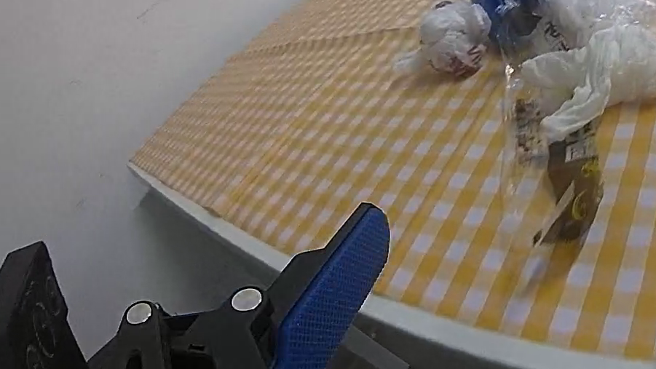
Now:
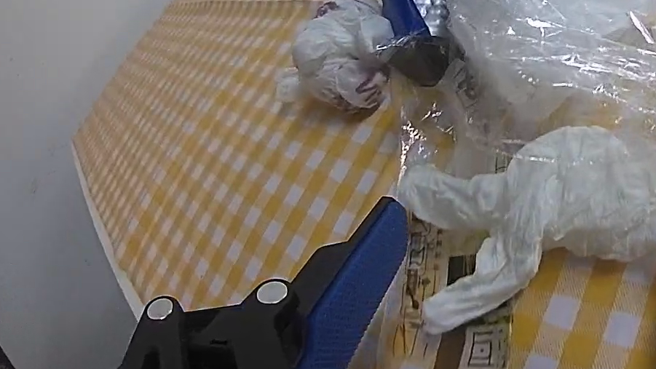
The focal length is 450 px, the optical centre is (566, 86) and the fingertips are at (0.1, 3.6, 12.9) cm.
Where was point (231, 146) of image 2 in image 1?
[345, 114]
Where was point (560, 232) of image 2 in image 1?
[621, 69]
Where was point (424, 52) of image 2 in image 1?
[522, 14]
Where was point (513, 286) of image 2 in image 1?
[598, 97]
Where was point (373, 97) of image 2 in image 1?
[476, 60]
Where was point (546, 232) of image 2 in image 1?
[613, 70]
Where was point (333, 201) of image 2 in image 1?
[452, 118]
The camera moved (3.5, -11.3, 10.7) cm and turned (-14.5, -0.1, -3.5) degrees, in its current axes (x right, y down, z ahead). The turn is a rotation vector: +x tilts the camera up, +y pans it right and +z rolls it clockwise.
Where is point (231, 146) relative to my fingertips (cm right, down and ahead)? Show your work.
Match in image 1: (345, 114)
Lens distortion: too large to triangulate
Estimated depth ≈ 22.9 cm
Right of the camera ≈ -21.7 cm
Down from the camera ≈ 3.9 cm
From the fingertips = (right, down, depth) − fingertips = (-21.7, 3.9, 22.9) − (0.1, 3.6, 12.9) = (-21.8, 0.3, 10.0) cm
Would closing now pinch that exact spot? no
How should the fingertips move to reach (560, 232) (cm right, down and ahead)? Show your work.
Match in image 1: (621, 69)
Lens distortion: small
Corrected for the turn = (621, 69) rotated by (14.5, 0.1, 3.5) degrees = (629, -45)
Shift in y = -45 − 232 = -277 px
Pixels from centre = -45 − 86 = -131 px
Depth = (focal length × move down − pixels from centre × move ahead) ÷ shift = (450 × (-11.3) − (-131) × 10.7) ÷ (-277) = (-5085 − (-1401.7)) ÷ (-277) = -3683.3 ÷ (-277) = 13.3 cm
Right of the camera ≈ -0.2 cm
Down from the camera ≈ 4.5 cm
From the fingertips = (right, down, depth) − fingertips = (-0.2, 4.5, 13.3) − (0.1, 3.6, 12.9) = (-0.3, 0.9, 0.4) cm
Would closing now pinch that exact spot? yes
